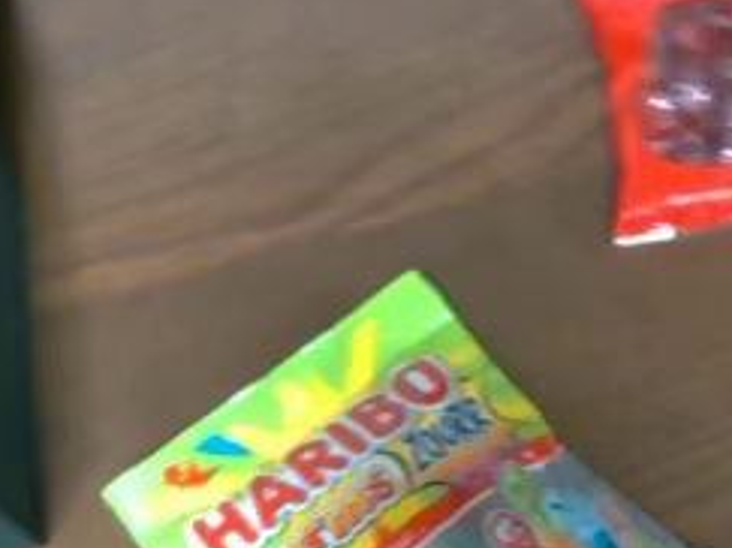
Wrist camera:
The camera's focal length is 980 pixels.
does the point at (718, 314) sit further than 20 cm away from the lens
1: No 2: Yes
2
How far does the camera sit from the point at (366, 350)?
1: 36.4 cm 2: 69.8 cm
1
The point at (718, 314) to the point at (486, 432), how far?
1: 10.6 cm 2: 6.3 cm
1
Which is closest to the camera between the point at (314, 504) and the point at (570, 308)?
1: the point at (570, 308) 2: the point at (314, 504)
2
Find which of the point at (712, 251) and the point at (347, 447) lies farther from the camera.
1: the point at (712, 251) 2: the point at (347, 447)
1
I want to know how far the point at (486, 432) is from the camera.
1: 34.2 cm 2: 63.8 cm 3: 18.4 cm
1
